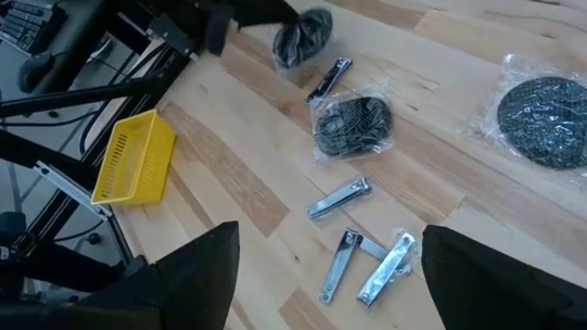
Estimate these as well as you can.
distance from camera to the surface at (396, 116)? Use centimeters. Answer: 40.1 centimeters from the camera.
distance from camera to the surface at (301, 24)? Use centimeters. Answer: 46.5 centimeters from the camera.
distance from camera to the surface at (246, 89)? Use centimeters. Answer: 55.8 centimeters from the camera.
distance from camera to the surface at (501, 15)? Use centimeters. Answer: 38.1 centimeters from the camera.
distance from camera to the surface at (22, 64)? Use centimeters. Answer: 86.6 centimeters from the camera.
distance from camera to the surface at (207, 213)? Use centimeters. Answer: 50.0 centimeters from the camera.
